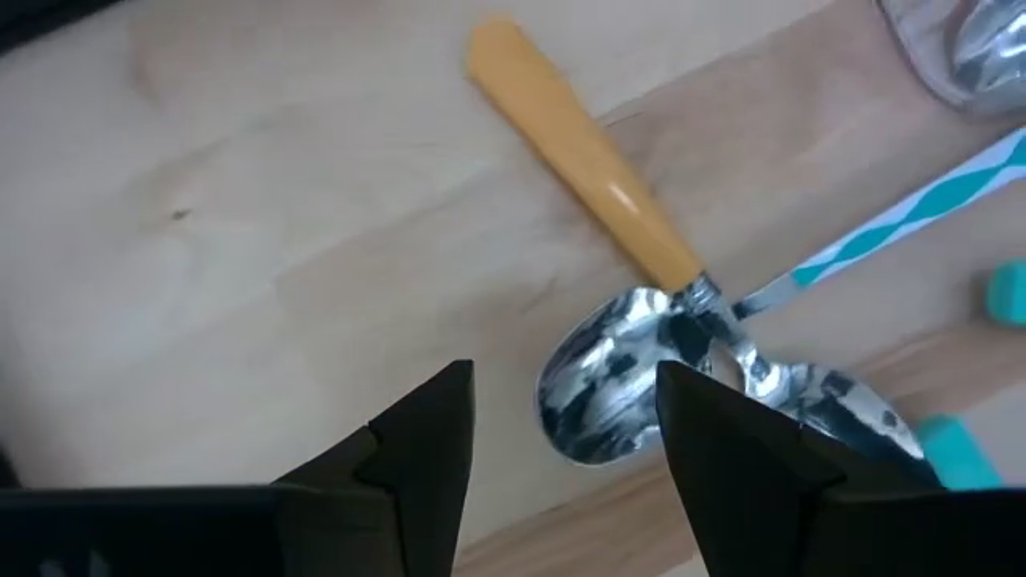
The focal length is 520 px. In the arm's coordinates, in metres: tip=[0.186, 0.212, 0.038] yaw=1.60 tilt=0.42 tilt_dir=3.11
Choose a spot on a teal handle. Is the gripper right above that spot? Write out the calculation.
Teal handle: pixel (996, 167)
Spot straight below the gripper: (551, 370)
Offset right in the image ~ 0.131 m
Offset up in the image ~ 0.057 m
Image right, in the arm's axes = (cos(yaw), sin(yaw)) = (cos(1.60), sin(1.60)) = (-0.029, 1.000)
Image up, in the arm's axes = (-sin(yaw), cos(yaw)) = (-1.000, -0.029)
Move = offset right * image right + offset up * image up = 0.131 * (-0.029, 1.000) + 0.057 * (-1.000, -0.029) = (-0.061, 0.129) m
New position = tip + move = (0.186, 0.212) + (-0.061, 0.129) = (0.125, 0.341) m
Length of the move = sqrt((-0.061)**2 + 0.129**2) = 0.143 m
Lined up (within 0.02 m)? 0.143 >= 0.02, so no
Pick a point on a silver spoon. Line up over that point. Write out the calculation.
Silver spoon: pixel (831, 401)
Spot straight below the gripper: (551, 370)
Offset right in the image ~ 0.083 m
Offset up in the image ~ -0.010 m
Image right, in the arm's axes = (cos(yaw), sin(yaw)) = (cos(1.60), sin(1.60)) = (-0.029, 1.000)
Image up, in the arm's axes = (-sin(yaw), cos(yaw)) = (-1.000, -0.029)
Move = offset right * image right + offset up * image up = 0.083 * (-0.029, 1.000) + (-0.010) * (-1.000, -0.029) = (0.008, 0.083) m
New position = tip + move = (0.186, 0.212) + (0.008, 0.083) = (0.194, 0.295) m
Length of the move = sqrt(0.008**2 + 0.083**2) = 0.083 m
Lined up before moving (within 0.02 m)? 0.083 >= 0.02, so no
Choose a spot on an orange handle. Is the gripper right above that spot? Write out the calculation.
Orange handle: pixel (515, 72)
Spot straight below the gripper: (551, 370)
Offset right in the image ~ -0.009 m
Offset up in the image ~ 0.087 m
Image right, in the arm's axes = (cos(yaw), sin(yaw)) = (cos(1.60), sin(1.60)) = (-0.029, 1.000)
Image up, in the arm's axes = (-sin(yaw), cos(yaw)) = (-1.000, -0.029)
Move = offset right * image right + offset up * image up = -0.009 * (-0.029, 1.000) + 0.087 * (-1.000, -0.029) = (-0.087, -0.012) m
New position = tip + move = (0.186, 0.212) + (-0.087, -0.012) = (0.099, 0.200) m
Length of the move = sqrt((-0.087)**2 + (-0.012)**2) = 0.088 m
Lined up (within 0.02 m)? 0.088 >= 0.02, so no
